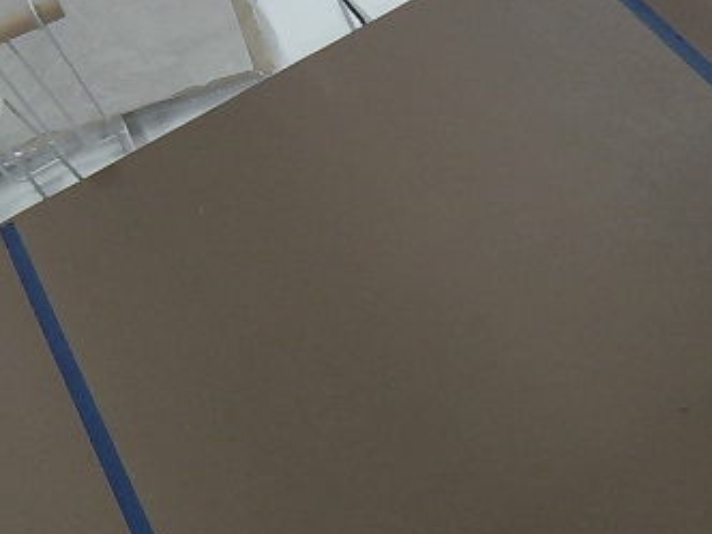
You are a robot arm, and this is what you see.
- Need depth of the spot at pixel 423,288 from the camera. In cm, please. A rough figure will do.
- Roughly 55 centimeters.
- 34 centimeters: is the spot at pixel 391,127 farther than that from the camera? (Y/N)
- Y.
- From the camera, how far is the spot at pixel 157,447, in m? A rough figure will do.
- Roughly 0.53 meters.
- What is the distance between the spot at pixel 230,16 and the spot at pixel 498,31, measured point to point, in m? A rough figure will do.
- Roughly 0.27 meters.
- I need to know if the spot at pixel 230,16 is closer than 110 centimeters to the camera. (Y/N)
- Y.
